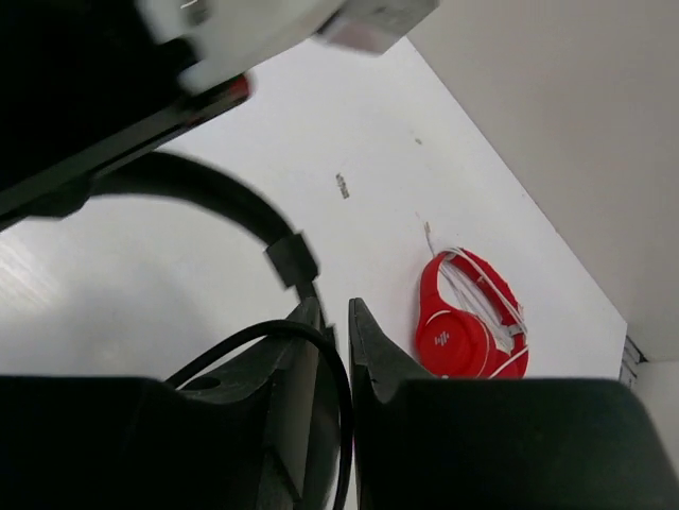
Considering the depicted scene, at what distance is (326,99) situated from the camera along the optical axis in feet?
1.692

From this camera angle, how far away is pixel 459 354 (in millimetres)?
417

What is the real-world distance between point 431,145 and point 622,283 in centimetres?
43.5

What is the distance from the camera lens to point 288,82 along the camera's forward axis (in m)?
0.490

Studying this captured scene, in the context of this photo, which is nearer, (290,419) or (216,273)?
(290,419)

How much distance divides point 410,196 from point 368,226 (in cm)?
9.1

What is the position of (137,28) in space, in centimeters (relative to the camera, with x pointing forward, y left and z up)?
(8.8, 4.5, 4.8)

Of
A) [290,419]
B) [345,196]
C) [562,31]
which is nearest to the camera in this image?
[290,419]

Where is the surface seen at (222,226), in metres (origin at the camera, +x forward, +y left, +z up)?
(0.392, 0.119, 0.024)

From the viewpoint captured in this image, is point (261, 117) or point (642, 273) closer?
point (261, 117)

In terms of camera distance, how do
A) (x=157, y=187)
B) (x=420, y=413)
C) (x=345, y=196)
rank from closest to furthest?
(x=420, y=413), (x=157, y=187), (x=345, y=196)

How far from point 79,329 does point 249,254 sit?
0.151 meters

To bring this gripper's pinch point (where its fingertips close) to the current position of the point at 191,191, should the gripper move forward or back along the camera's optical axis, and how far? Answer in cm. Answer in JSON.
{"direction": "forward", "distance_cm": 3.5}

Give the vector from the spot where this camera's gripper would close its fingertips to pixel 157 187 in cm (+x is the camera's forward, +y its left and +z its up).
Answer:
(3.0, 7.7, 4.7)

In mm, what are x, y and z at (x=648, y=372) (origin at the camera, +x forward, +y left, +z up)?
(783, -571, -229)

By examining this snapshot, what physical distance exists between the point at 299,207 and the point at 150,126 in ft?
1.150

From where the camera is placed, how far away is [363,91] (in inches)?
21.98

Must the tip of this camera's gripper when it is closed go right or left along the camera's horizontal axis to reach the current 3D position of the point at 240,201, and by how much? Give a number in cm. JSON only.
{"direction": "left", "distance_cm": 4.4}

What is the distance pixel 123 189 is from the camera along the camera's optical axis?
178mm

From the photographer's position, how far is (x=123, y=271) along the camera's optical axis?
33.4 cm

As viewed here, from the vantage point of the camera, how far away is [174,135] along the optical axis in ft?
0.361

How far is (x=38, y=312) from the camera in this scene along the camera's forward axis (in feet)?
0.972

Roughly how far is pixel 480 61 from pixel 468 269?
0.319m

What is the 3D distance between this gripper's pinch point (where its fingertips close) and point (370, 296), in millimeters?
316

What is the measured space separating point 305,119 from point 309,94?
0.039m

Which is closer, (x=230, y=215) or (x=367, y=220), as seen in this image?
(x=230, y=215)

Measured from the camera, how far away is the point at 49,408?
0.104 ft
